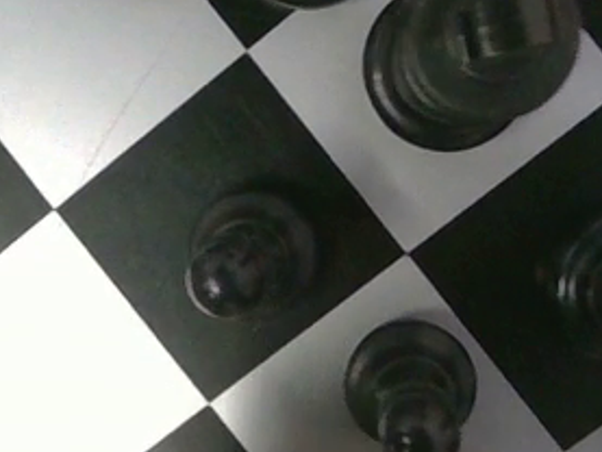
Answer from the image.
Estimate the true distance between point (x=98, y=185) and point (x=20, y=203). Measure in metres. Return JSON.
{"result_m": 0.011}

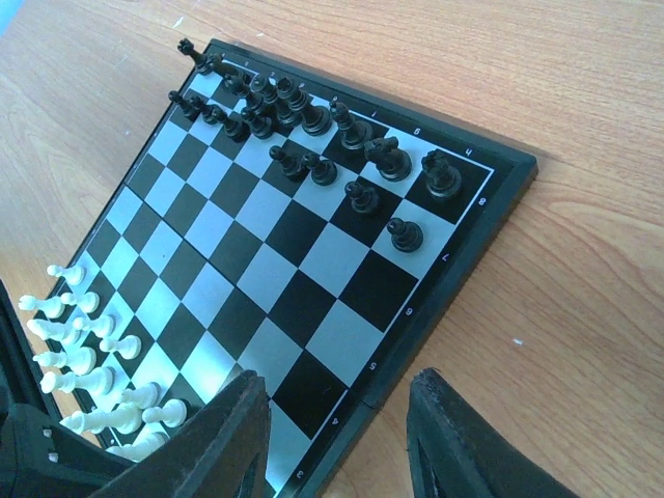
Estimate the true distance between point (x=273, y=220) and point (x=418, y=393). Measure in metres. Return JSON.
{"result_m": 0.182}

